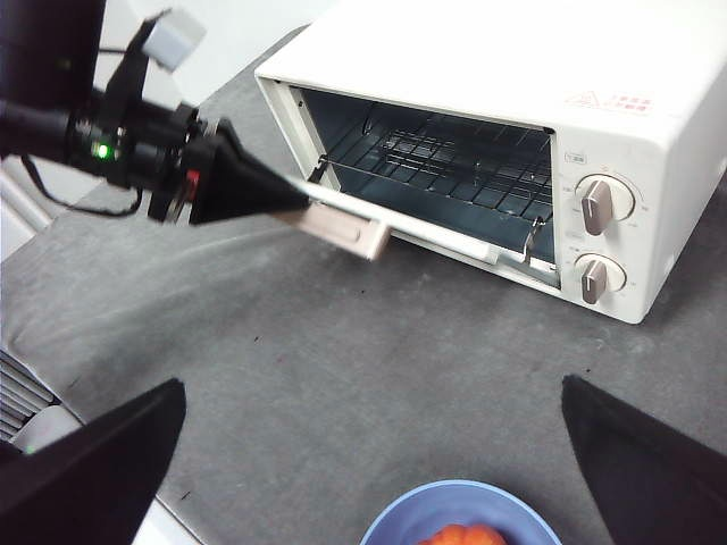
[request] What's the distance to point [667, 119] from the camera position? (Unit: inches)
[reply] 11.1 inches
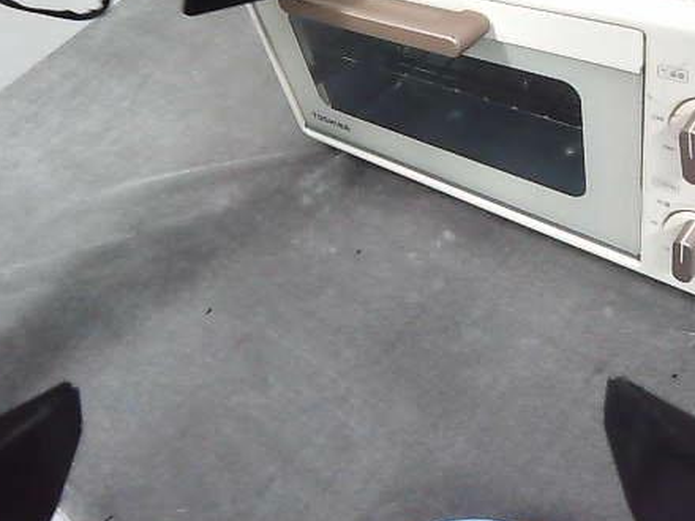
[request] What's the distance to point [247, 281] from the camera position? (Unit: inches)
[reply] 21.3 inches
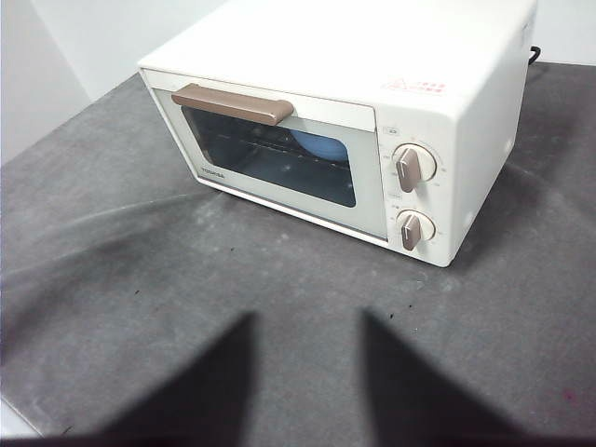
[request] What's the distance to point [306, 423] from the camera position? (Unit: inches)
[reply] 14.2 inches
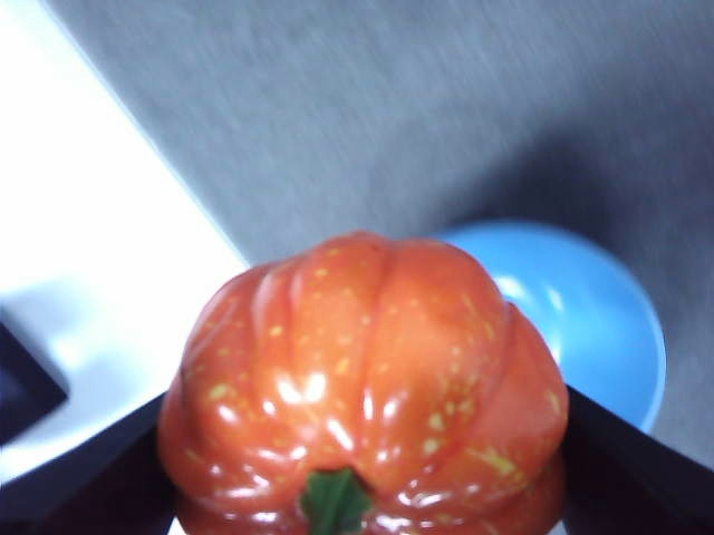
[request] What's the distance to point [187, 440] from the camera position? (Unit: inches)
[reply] 3.5 inches
